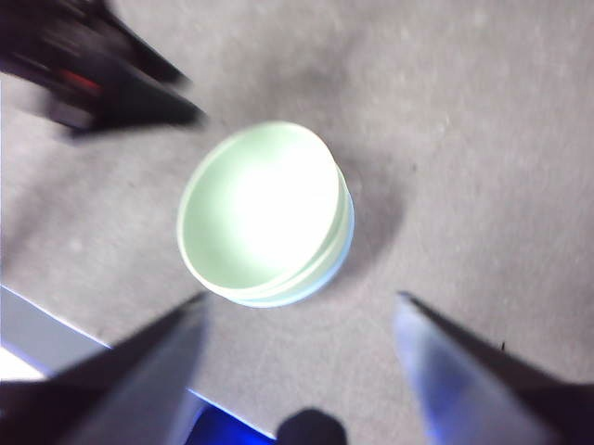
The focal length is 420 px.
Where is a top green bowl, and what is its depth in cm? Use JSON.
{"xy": [258, 208], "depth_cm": 33.1}
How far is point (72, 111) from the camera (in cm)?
23.2
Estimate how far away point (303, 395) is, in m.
0.33
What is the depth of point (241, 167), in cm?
32.6
